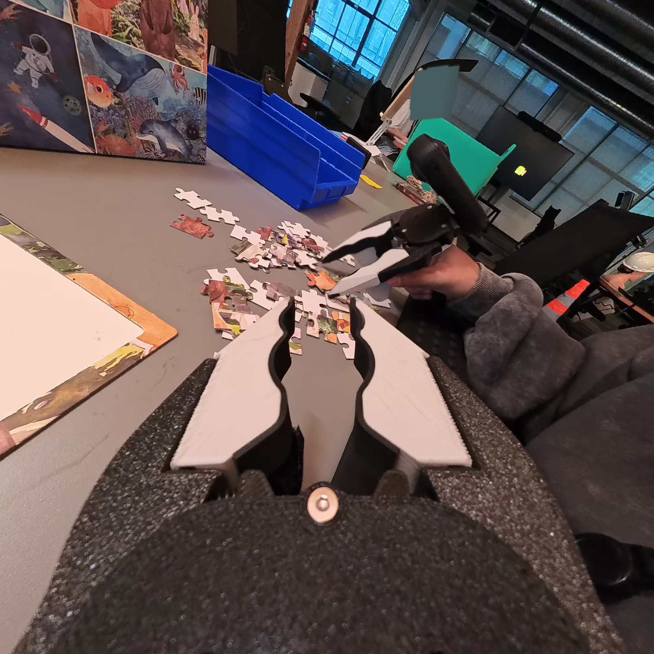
Input: Judge whether the puzzle frame board located at x=152, y=325 lies more than 10 inches away from the camera. Answer yes or no.
Output: No.
Input: Q: distance between the blue bin located at x=276, y=141 and the puzzle frame board located at x=152, y=325? No need to be exact.
Output: Roughly 15 inches in a straight line.
Input: depth from camera for the picture-covered puzzle box located at x=106, y=88
No need to be exact.
Output: Roughly 12 inches.
Input: Taking 10 inches as the threshold, is the blue bin located at x=276, y=141 beyond it from the camera? Answer yes or no.
Output: Yes.
Input: In terms of depth, which comes first from the camera: the spot at pixel x=469, y=32 or the spot at pixel x=4, y=546?
Output: The spot at pixel x=4, y=546 is in front.
